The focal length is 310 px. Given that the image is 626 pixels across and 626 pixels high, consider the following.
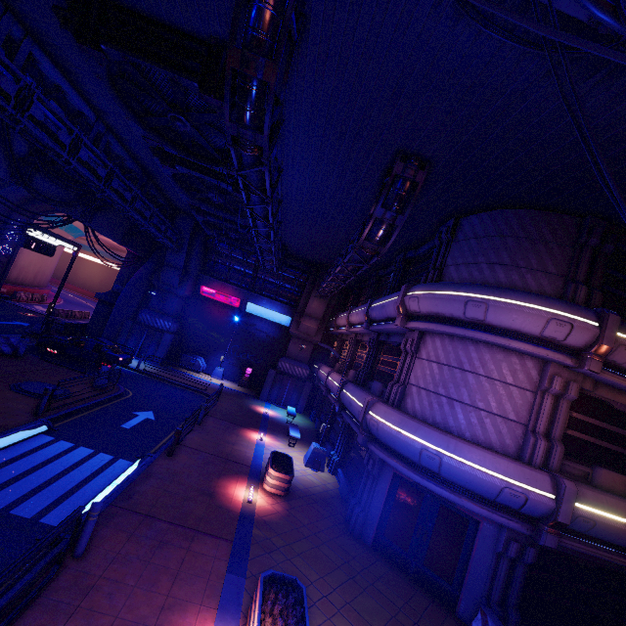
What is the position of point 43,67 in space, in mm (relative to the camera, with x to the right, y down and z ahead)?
(-10163, -9278, 11805)

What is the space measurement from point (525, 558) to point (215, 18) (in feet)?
53.5

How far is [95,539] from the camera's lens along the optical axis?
7.16 metres

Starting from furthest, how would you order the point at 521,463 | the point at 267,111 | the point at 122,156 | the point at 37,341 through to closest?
1. the point at 37,341
2. the point at 122,156
3. the point at 521,463
4. the point at 267,111

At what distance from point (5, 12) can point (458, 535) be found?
70.8ft

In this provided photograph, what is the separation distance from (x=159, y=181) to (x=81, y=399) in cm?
1418

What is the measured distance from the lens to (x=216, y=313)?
102 feet

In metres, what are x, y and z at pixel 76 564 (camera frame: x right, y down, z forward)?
(-4.83, 5.15, 6.40)

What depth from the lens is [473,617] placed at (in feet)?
28.2

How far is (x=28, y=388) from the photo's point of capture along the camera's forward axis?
13312mm

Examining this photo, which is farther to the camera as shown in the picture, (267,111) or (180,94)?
(180,94)

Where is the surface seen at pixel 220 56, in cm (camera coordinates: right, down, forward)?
(-251, -697, 850)

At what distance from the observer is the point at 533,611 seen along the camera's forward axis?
904 cm

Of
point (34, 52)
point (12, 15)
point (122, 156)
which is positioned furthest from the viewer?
point (122, 156)

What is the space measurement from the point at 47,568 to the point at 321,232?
17.7 m

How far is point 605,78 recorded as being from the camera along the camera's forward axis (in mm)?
6203

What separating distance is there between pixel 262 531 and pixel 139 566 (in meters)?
3.67

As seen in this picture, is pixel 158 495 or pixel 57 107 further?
pixel 57 107

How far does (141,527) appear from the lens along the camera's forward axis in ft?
26.2

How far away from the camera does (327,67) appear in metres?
8.09

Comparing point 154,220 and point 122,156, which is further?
point 154,220

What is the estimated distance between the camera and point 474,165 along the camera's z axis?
380 inches

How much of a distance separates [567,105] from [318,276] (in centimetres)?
2389
